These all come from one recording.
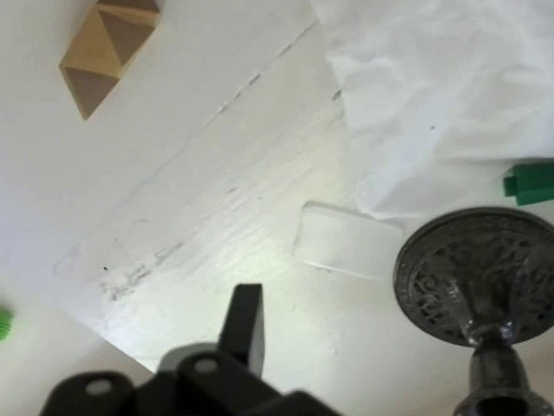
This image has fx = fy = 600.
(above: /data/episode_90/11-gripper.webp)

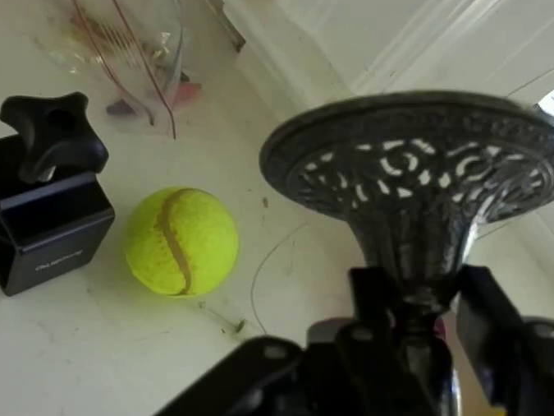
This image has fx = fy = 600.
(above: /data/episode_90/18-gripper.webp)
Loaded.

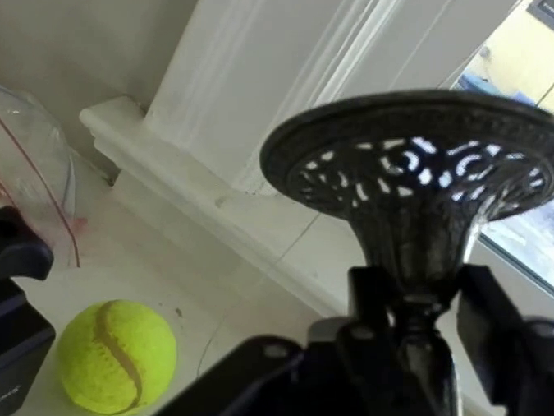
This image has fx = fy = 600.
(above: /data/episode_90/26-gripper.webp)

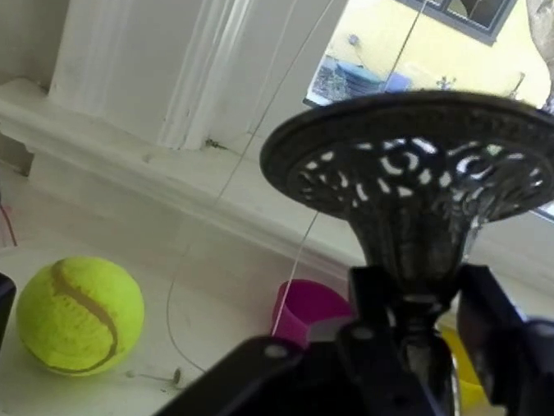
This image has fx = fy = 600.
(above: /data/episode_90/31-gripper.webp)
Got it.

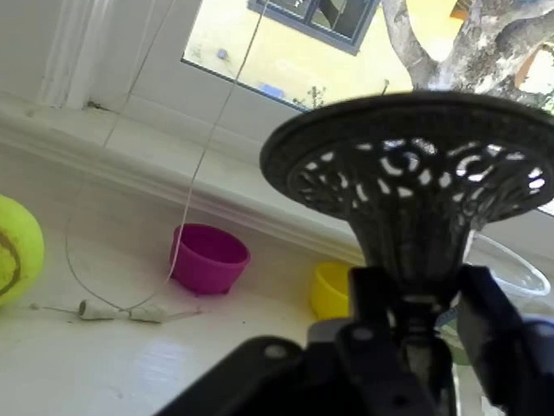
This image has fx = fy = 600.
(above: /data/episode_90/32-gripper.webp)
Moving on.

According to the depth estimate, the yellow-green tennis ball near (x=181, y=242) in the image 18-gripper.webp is 32.7 centimetres from the camera.
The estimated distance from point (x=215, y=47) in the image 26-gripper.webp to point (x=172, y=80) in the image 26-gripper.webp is 4.4 centimetres.
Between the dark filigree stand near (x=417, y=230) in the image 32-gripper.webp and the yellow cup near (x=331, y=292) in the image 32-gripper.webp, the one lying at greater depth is the yellow cup.
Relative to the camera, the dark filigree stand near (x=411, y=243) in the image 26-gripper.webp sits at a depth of 15.7 centimetres.
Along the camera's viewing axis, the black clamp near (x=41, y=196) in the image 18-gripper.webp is 28.6 centimetres out.
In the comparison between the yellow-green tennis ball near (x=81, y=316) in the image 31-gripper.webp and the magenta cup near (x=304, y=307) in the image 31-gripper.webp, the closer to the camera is the yellow-green tennis ball.
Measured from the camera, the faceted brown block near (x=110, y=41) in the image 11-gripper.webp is 25.4 centimetres away.
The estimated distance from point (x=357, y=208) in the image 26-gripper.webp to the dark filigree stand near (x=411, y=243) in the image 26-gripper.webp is 1.7 centimetres.
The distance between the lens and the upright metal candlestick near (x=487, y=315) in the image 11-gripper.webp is 27.9 centimetres.
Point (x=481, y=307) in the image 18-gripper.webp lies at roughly 13.7 centimetres from the camera.
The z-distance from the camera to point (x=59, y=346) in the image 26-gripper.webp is 32.4 centimetres.
